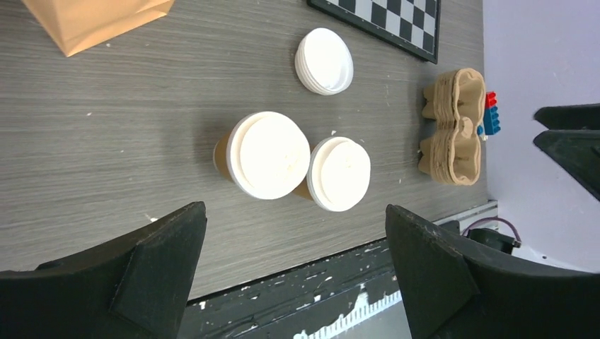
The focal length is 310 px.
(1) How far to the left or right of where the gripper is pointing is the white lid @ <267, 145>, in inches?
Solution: 1.1 to the left
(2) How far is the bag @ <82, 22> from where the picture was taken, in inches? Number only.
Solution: 9.2
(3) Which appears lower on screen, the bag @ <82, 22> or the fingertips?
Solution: the fingertips
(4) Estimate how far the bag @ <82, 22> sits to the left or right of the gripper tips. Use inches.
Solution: 6.5 to the left
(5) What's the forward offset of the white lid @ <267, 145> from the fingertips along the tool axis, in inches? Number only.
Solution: 5.1
